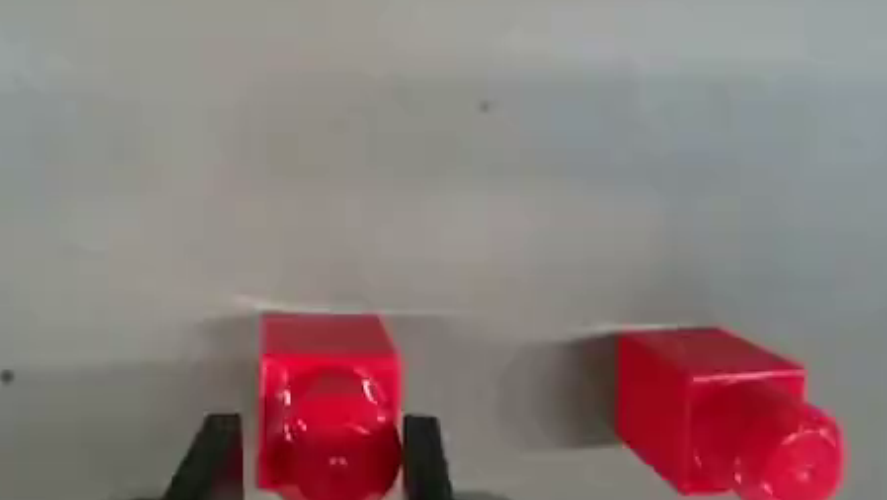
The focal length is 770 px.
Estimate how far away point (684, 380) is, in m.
0.182
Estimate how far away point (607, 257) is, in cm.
21.4
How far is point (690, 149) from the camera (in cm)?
21.5
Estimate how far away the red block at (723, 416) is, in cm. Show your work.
True size: about 5.7 cm
Opposite edges: (618, 389), (841, 447)
Size in the image = sqrt((841 - 618)^2 + (447 - 389)^2) = 230 px
Distance from the camera = focal length * true size / size in the image = 770 * 5.7 / 230 = 19.1 cm
